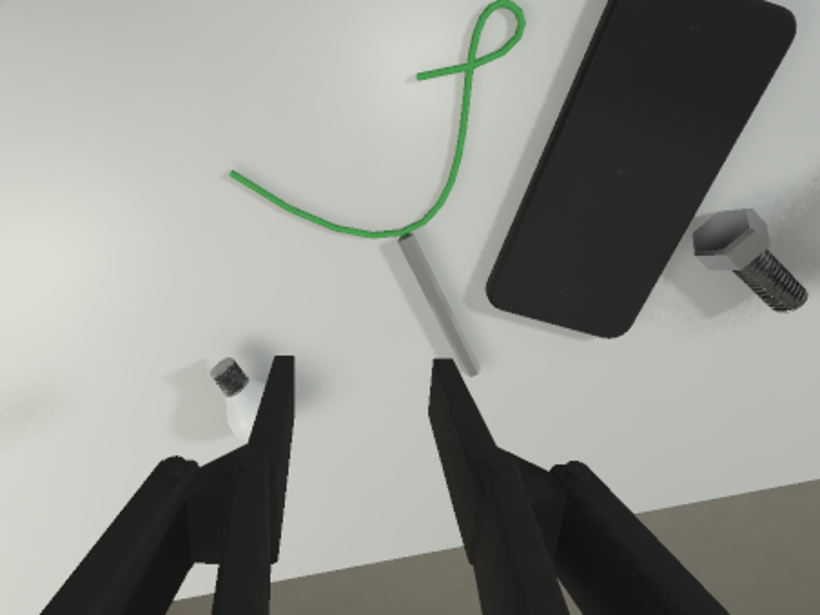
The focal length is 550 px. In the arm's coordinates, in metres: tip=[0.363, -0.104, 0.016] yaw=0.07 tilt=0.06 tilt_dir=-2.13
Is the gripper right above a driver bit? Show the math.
Driver bit: at (438, 303)
Where the gripper would land: (360, 245)
Error right in the picture ≈ 0.038 m
Error up in the picture ≈ -0.026 m
Picture right, in the arm's axes = (cos(yaw), sin(yaw)) = (cos(0.07), sin(0.07)) = (0.998, 0.070)
Picture up, in the arm's axes = (-sin(yaw), cos(yaw)) = (-0.070, 0.998)
Move = error right × picture right + error up × picture up = 0.038 × (0.998, 0.070) + (-0.026) × (-0.070, 0.998) = (0.040, -0.023) m
Target = tip + move = (0.363, -0.104) + (0.040, -0.023) = (0.403, -0.127) m
Length of the move = √(0.040² + (-0.023)²) = 0.046 m
Lined up (within 0.02 m)? 0.046 ≥ 0.02, so no
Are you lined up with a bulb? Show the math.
Bulb: at (238, 396)
Where the gripper would land: (360, 245)
Error right in the picture ≈ -0.055 m
Error up in the picture ≈ -0.071 m
Picture right, in the arm's axes = (cos(yaw), sin(yaw)) = (cos(0.07), sin(0.07)) = (0.998, 0.070)
Picture up, in the arm's axes = (-sin(yaw), cos(yaw)) = (-0.070, 0.998)
Move = error right × picture right + error up × picture up = -0.055 × (0.998, 0.070) + (-0.071) × (-0.070, 0.998) = (-0.050, -0.075) m
Target = tip + move = (0.363, -0.104) + (-0.050, -0.075) = (0.313, -0.179) m
Length of the move = √((-0.050)² + (-0.075)²) = 0.090 m
Lined up (within 0.02 m)? 0.090 ≥ 0.02, so no
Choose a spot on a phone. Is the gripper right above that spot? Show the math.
Phone: at (637, 147)
Where the gripper would land: (360, 245)
Error right in the picture ≈ 0.113 m
Error up in the picture ≈ 0.050 m
Picture right, in the arm's axes = (cos(yaw), sin(yaw)) = (cos(0.07), sin(0.07)) = (0.998, 0.070)
Picture up, in the arm's axes = (-sin(yaw), cos(yaw)) = (-0.070, 0.998)
Move = error right × picture right + error up × picture up = 0.113 × (0.998, 0.070) + 0.050 × (-0.070, 0.998) = (0.109, 0.058) m
Target = tip + move = (0.363, -0.104) + (0.109, 0.058) = (0.472, -0.046) m
Length of the move = √(0.109² + 0.058²) = 0.123 m
Lined up (within 0.02 m)? 0.123 ≥ 0.02, so no
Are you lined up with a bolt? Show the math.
Bolt: at (748, 256)
Where the gripper would land: (360, 245)
Error right in the picture ≈ 0.160 m
Error up in the picture ≈ 0.011 m
Picture right, in the arm's axes = (cos(yaw), sin(yaw)) = (cos(0.07), sin(0.07)) = (0.998, 0.070)
Picture up, in the arm's axes = (-sin(yaw), cos(yaw)) = (-0.070, 0.998)
Move = error right × picture right + error up × picture up = 0.160 × (0.998, 0.070) + 0.011 × (-0.070, 0.998) = (0.159, 0.022) m
Target = tip + move = (0.363, -0.104) + (0.159, 0.022) = (0.522, -0.082) m
Length of the move = √(0.159² + 0.022²) = 0.161 m
Lined up (within 0.02 m)? 0.161 ≥ 0.02, so no
